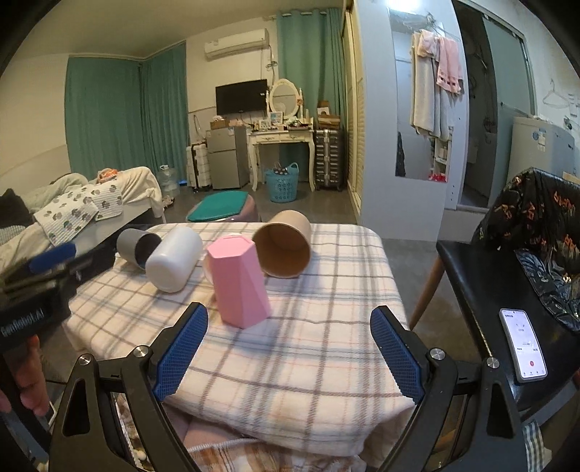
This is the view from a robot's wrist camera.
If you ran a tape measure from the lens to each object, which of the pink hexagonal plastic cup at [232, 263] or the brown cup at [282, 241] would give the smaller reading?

The pink hexagonal plastic cup

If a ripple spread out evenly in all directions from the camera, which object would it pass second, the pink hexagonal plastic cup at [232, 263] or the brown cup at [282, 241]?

The brown cup

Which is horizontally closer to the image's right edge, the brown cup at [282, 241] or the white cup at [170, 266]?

The brown cup

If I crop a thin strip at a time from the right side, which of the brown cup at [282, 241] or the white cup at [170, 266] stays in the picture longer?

The white cup

